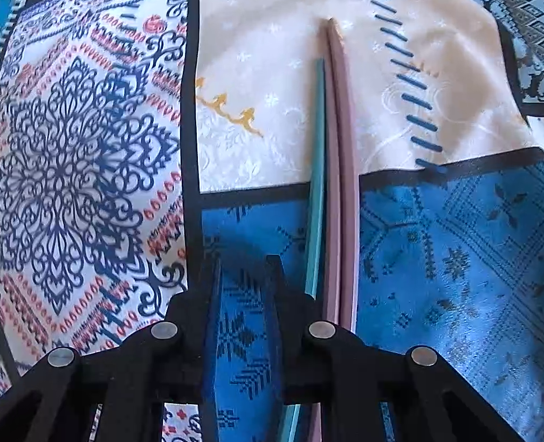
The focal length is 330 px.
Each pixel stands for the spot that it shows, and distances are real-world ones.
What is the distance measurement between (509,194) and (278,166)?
104 mm

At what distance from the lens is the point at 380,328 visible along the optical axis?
122mm

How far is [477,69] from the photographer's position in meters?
0.126

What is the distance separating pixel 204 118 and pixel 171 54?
0.152 ft

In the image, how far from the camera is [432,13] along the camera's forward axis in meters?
0.136

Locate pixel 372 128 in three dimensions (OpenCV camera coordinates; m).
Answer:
(0.043, -0.038, 0.133)

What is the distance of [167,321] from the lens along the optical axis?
0.081 metres

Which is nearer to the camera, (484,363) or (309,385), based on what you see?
(309,385)

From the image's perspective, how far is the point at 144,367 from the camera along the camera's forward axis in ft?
0.214

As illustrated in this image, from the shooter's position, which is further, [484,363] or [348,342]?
[484,363]

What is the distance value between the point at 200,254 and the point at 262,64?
0.295 feet

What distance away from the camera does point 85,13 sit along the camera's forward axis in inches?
6.61

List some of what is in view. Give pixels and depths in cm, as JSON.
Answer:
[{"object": "teal chopstick", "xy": [317, 174], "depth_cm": 13.2}]

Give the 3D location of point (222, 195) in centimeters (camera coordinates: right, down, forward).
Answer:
(-2.1, -1.0, 13.7)

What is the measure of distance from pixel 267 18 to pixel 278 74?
3.6 cm

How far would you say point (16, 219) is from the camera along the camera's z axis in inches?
5.87

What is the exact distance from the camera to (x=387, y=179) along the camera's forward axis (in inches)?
5.08
